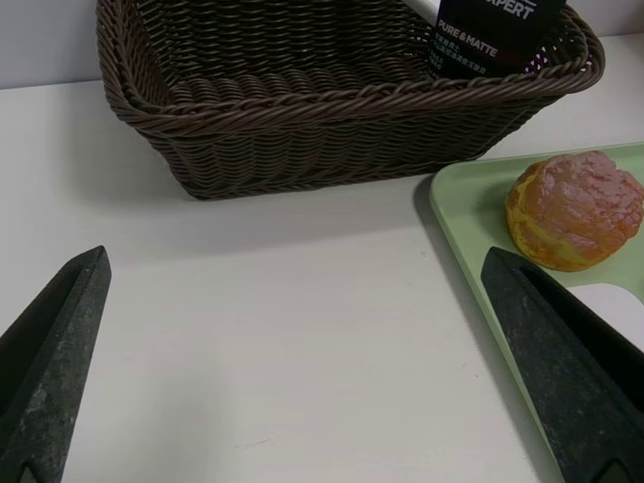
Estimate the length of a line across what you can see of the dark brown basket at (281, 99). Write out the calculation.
Physical span ≈ 25.8 cm
Opposite edges: (108, 99), (556, 99)
Apparent span = 556 - 108 = 448 px
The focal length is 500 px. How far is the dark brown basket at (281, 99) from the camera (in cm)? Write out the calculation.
Depth = focal length · physical span / apparent span = 500 · 25.8 / 448 = 28.8 cm
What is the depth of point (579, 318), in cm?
9.0
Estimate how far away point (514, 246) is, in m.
0.329
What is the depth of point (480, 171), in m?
0.361
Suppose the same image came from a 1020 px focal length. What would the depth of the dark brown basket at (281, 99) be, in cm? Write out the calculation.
Depth = focal length · physical span / apparent span = 1020 · 25.8 / 448 = 58.7 cm
